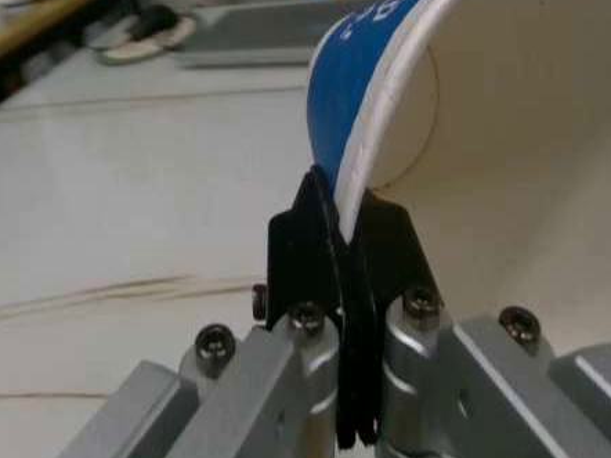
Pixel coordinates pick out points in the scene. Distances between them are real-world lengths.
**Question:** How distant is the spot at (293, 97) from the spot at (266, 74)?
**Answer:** 8.2 centimeters

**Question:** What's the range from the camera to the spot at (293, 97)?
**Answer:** 55.9 centimeters

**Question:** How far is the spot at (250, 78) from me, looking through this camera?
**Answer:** 61.9 centimeters

